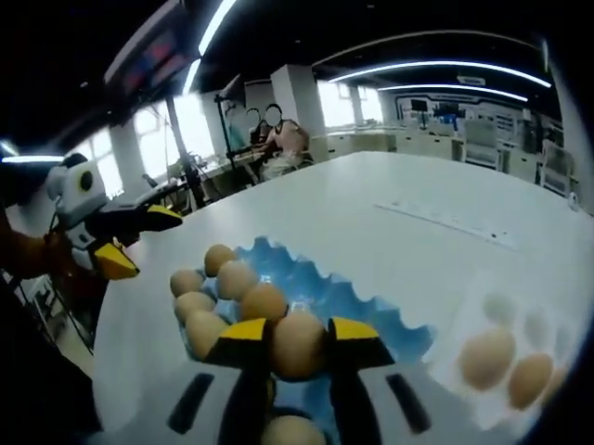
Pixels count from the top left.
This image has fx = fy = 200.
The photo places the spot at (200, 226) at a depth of 43.0 cm.
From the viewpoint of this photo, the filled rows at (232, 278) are 16.4 cm away.
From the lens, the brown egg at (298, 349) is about 9.7 cm away.
